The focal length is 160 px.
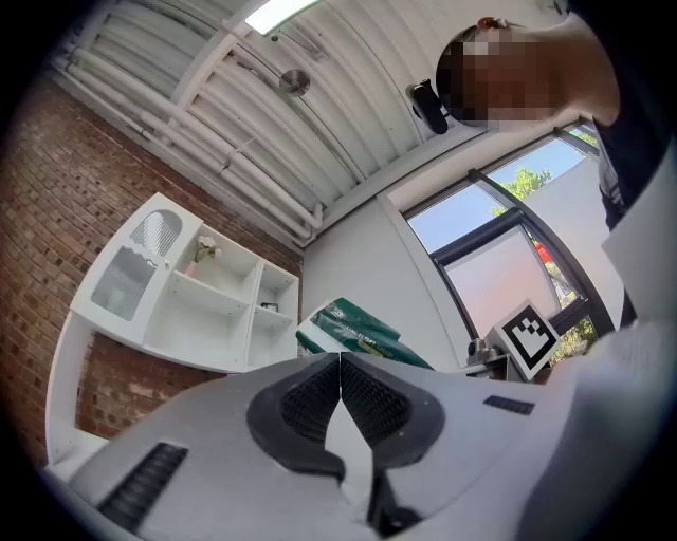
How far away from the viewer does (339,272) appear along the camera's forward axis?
58.06 inches

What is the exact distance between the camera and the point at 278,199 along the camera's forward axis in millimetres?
1391

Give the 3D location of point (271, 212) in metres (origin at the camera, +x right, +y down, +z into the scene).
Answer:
(-0.644, -0.539, 1.395)

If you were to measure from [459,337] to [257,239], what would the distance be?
177.7 cm

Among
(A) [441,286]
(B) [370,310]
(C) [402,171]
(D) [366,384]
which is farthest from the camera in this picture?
(C) [402,171]

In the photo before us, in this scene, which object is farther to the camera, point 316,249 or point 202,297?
point 316,249

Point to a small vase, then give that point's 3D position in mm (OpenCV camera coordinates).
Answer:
(190,268), at (-769, -4, 651)

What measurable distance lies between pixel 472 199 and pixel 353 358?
1952mm

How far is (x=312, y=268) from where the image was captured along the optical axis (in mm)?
1766

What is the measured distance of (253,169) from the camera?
108.5cm

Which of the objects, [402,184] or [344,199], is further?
[344,199]

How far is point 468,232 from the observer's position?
3.667 ft

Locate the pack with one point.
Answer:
(354, 332)

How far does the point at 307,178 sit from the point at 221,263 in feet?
4.125

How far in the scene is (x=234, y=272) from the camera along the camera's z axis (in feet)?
3.307

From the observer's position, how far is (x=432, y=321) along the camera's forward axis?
2.675ft

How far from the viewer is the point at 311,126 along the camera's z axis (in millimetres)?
1203

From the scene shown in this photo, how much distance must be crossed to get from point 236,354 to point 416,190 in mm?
2022

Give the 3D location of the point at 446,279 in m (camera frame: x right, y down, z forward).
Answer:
(0.809, 0.074, 1.071)
